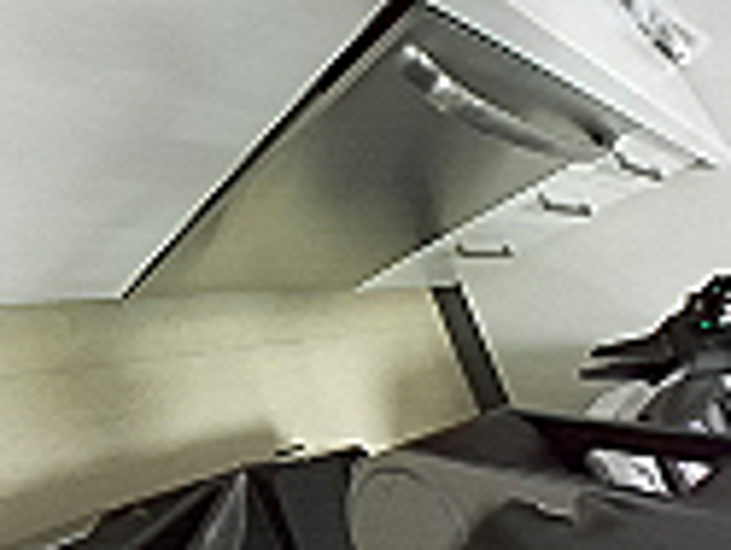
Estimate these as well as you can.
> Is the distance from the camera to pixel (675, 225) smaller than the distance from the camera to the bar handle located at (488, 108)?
No.
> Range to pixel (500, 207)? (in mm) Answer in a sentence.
From where the picture was taken, pixel (500, 207) is about 1142 mm away.
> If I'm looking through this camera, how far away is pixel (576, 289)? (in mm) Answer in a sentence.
Along the camera's viewing axis, pixel (576, 289) is 1492 mm out.
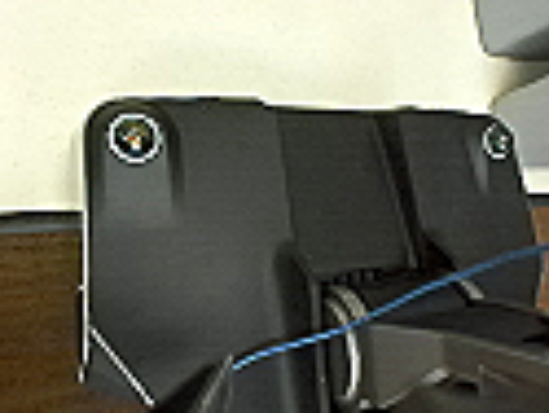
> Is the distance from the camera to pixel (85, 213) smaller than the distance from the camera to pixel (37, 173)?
Yes.
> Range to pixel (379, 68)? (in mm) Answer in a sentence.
From where the picture was taken, pixel (379, 68) is about 879 mm away.
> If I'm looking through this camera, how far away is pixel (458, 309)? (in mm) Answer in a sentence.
Along the camera's viewing axis, pixel (458, 309) is 377 mm out.
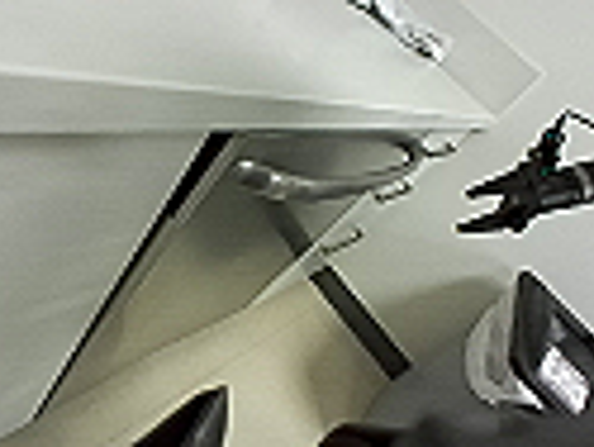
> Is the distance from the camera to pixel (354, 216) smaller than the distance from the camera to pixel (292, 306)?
Yes.
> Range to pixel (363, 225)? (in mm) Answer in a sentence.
From where the picture was taken, pixel (363, 225) is about 1439 mm away.
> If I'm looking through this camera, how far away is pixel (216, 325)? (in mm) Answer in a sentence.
Along the camera's viewing axis, pixel (216, 325) is 1305 mm out.
